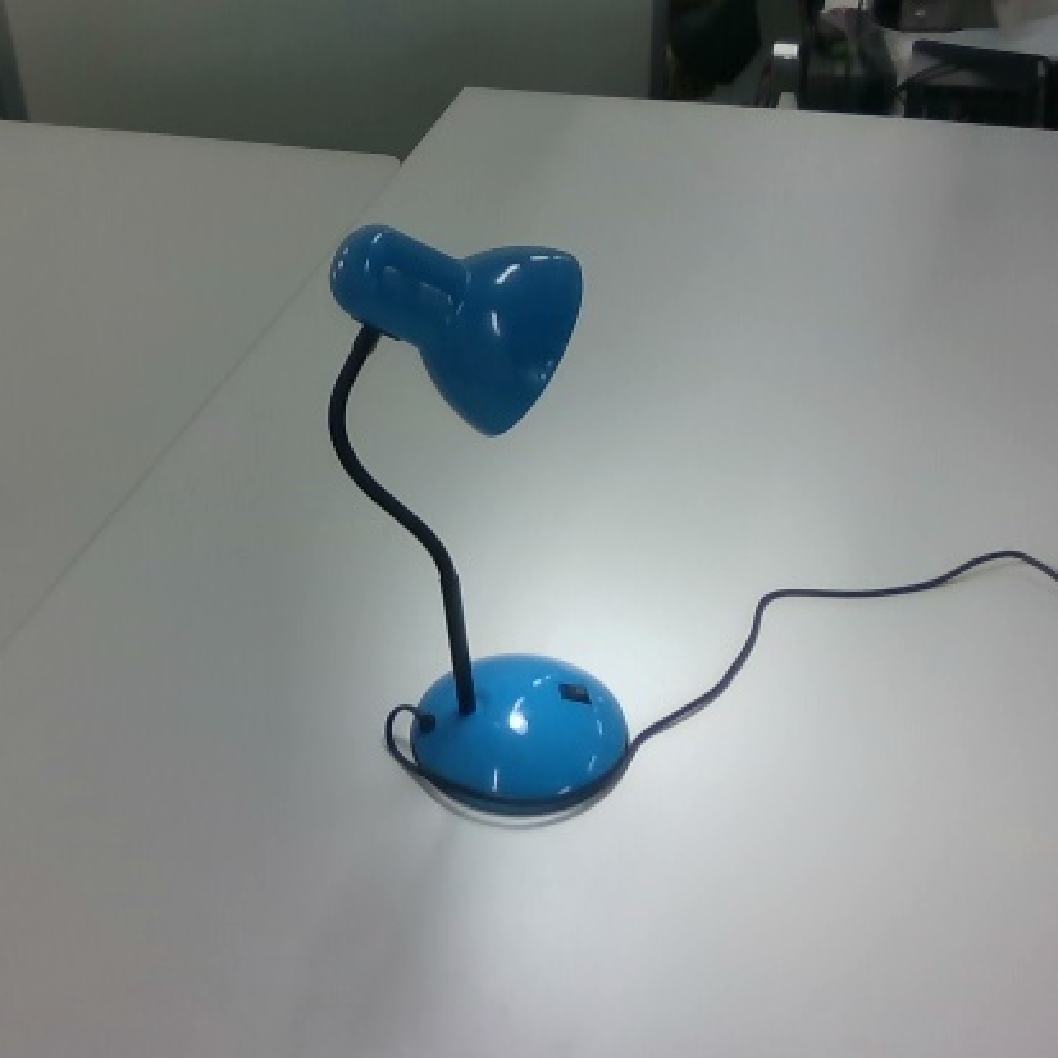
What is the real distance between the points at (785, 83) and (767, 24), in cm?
5.8
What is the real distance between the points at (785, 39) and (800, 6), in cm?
3.8
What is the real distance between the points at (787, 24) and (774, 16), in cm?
1.1
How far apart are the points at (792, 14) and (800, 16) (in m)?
0.008
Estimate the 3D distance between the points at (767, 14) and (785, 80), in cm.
6.8
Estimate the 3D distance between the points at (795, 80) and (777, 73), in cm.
1.3
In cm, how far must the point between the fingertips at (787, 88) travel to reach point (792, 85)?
1.5
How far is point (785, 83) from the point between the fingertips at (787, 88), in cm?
1.6
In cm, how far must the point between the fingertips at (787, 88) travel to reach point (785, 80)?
1.7
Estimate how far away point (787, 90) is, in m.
1.041
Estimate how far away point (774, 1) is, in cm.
95.8
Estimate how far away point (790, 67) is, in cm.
102.4
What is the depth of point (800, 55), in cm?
102.3
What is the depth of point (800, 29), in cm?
98.0
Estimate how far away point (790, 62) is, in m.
1.022
